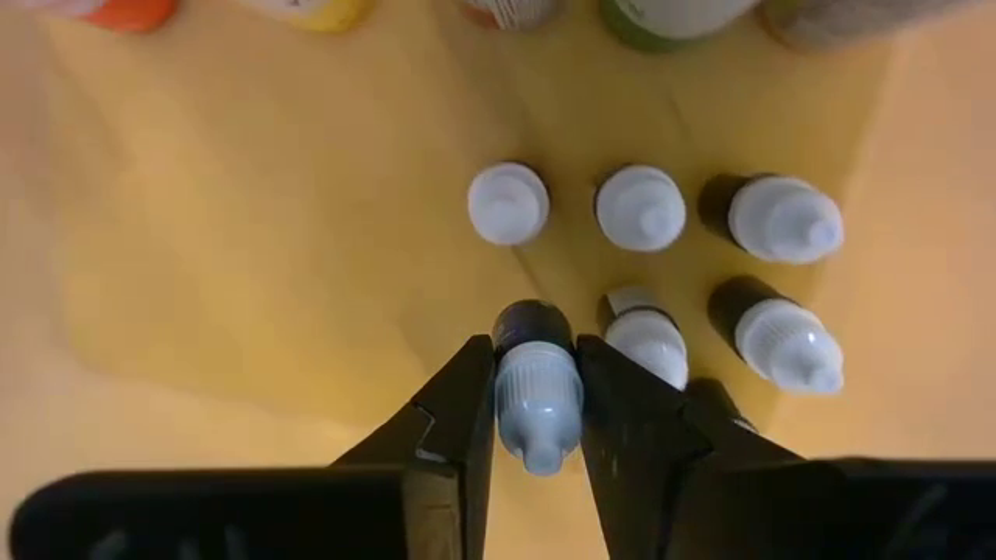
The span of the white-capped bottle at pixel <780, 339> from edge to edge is 17 millimeters.
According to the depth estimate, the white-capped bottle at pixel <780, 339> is 104 millimeters from the camera.
